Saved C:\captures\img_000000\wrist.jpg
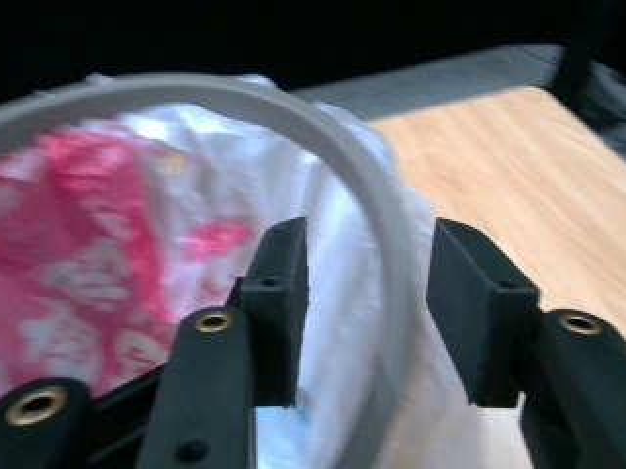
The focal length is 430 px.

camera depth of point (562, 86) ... 1.37 m.
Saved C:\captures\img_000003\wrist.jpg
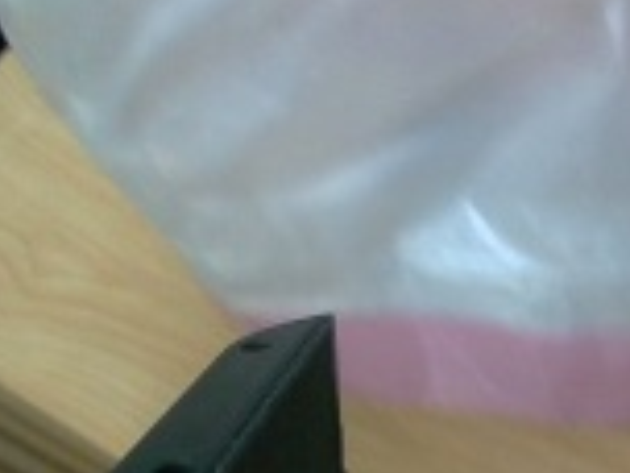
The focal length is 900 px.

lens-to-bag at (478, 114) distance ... 0.19 m.
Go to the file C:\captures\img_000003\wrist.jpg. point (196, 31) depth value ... 0.18 m.
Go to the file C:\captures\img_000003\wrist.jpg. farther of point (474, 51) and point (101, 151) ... Point (101, 151).
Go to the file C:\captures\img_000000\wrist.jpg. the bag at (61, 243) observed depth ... 0.21 m.
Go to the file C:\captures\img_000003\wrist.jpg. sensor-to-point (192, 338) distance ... 0.39 m.
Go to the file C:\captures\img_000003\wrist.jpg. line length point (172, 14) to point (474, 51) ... 0.06 m.
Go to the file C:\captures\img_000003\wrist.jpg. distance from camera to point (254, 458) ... 0.08 m.
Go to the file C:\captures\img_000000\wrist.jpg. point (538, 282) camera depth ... 0.39 m.
